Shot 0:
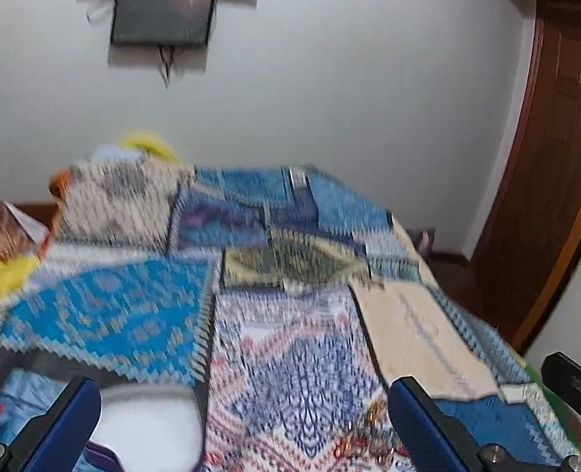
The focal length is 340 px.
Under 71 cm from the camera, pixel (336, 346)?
yes
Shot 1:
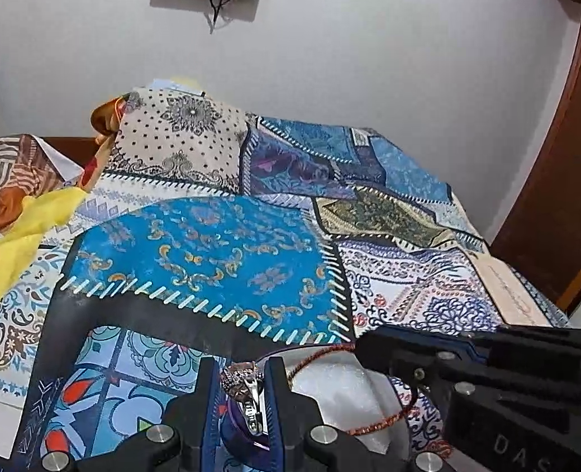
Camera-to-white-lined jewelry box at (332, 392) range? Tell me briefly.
Approximately 18.0 cm.
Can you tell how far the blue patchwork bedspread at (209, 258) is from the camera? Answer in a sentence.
That's 26.5 cm.
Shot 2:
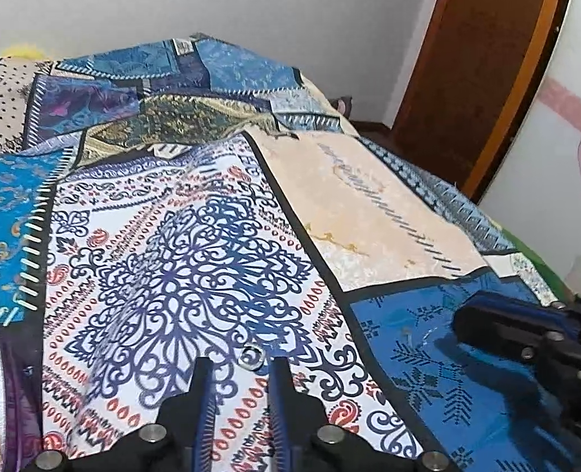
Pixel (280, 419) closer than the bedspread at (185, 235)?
yes
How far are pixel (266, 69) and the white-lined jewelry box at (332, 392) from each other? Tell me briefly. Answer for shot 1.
140.3 cm
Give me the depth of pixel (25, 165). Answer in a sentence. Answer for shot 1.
I'd say 66.1 cm.
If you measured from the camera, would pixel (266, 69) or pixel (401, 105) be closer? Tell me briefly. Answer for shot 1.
Pixel (266, 69), I think.
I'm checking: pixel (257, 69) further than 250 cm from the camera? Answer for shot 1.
no
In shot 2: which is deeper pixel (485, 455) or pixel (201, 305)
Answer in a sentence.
Pixel (201, 305) is the farther one.
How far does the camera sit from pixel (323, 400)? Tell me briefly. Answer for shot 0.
Roughly 24.4 cm from the viewpoint.
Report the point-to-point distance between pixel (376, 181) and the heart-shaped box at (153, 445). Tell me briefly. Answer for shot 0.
About 177.4 cm.
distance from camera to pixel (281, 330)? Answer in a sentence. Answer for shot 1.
The depth is 24.4 cm.
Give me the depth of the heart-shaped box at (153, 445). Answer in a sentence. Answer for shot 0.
It's 19.1 cm away.
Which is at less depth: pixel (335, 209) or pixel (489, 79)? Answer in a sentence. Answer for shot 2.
Pixel (335, 209) is closest.
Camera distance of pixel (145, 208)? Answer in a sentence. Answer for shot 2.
That's 23.0 cm.
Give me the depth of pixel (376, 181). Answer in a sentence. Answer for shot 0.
The camera is 181.5 cm from pixel (376, 181).
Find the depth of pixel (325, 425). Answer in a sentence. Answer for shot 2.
Pixel (325, 425) sits about 8.0 cm away.
